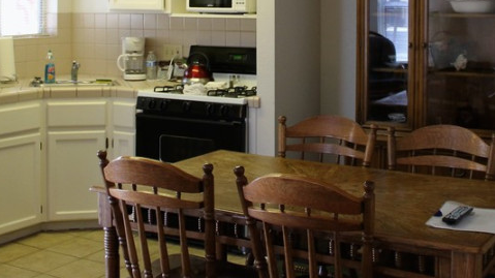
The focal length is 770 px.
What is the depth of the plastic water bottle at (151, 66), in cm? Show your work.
Opposite edges: (151, 50), (151, 79)
Real span across the line of sight: about 19.4 cm
Span in pixels = 79 - 50 = 29 px
Depth = focal length * real span / span in pixels = 770 * 19.4 / 29 = 515.1 cm
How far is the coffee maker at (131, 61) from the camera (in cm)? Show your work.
Opposite edges: (130, 36), (132, 80)
Real span across the line of sight: about 30.0 cm
Span in pixels = sqrt((132 - 130)^2 + (80 - 36)^2) = 44 px
Depth = focal length * real span / span in pixels = 770 * 30.0 / 44 = 525.0 cm
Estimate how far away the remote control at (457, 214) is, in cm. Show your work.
Opposite edges: (445, 223), (470, 206)
Real span across the line of sight: about 9.4 cm
Span in pixels = sqrt((470 - 445)^2 + (223 - 206)^2) = 30 px
Depth = focal length * real span / span in pixels = 770 * 9.4 / 30 = 241.3 cm
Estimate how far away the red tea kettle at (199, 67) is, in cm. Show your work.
Opposite edges: (198, 51), (198, 81)
Real span across the line of sight: about 19.4 cm
Span in pixels = 81 - 51 = 30 px
Depth = focal length * real span / span in pixels = 770 * 19.4 / 30 = 497.9 cm
